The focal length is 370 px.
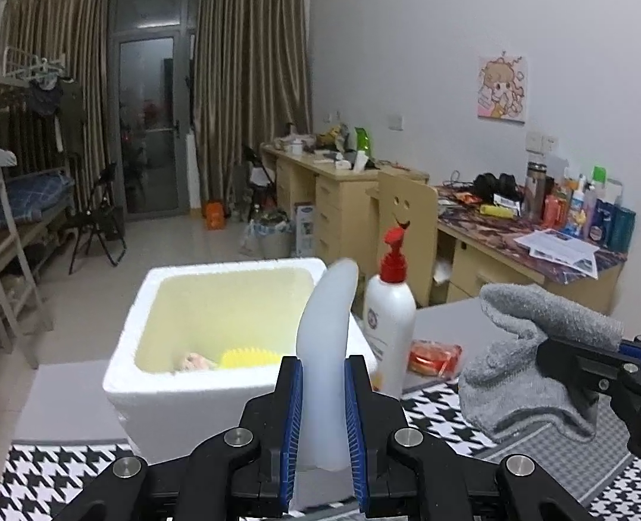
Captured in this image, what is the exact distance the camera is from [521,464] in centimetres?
6.4

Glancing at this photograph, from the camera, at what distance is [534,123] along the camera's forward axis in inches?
49.23

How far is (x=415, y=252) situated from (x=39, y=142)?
3.56 m

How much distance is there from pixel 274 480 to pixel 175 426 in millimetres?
163

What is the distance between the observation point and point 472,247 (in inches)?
39.47

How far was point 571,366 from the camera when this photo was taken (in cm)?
13.0

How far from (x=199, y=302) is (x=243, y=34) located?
3.61 m

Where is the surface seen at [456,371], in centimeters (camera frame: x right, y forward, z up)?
(17.8, 44.0, -14.3)

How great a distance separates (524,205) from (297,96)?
2.88m

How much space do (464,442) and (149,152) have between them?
3.78m

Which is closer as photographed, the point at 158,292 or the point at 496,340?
the point at 158,292

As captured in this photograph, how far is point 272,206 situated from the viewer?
3000 mm

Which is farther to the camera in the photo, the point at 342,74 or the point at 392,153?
the point at 342,74

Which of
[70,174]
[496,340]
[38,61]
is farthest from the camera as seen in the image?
[70,174]

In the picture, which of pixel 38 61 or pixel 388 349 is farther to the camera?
pixel 38 61

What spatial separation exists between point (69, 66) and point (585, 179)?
3936 mm

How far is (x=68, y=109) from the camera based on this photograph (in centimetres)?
244.1

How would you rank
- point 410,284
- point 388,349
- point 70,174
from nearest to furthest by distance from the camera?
point 388,349 < point 410,284 < point 70,174

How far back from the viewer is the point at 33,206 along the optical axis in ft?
7.19

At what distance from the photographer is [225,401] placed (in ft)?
0.65

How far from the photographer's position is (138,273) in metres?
2.38

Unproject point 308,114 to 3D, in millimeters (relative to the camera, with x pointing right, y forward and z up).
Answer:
(-122, 3568, 1498)

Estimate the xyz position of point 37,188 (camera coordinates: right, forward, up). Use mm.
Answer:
(-2427, 2417, 641)
